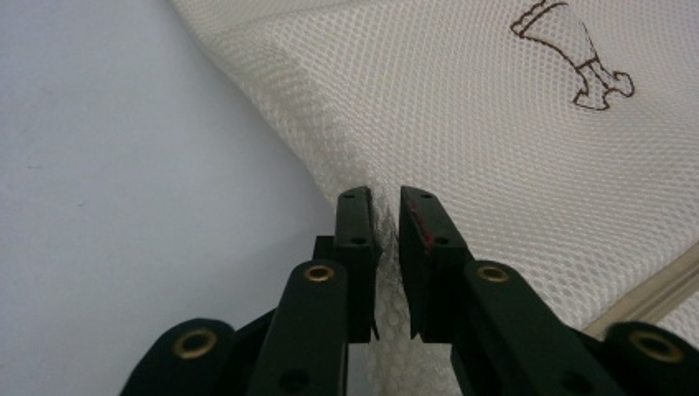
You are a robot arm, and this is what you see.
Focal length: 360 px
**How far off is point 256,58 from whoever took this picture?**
14.8cm.

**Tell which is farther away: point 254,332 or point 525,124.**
Point 525,124.

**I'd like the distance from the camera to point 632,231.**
14.4cm.

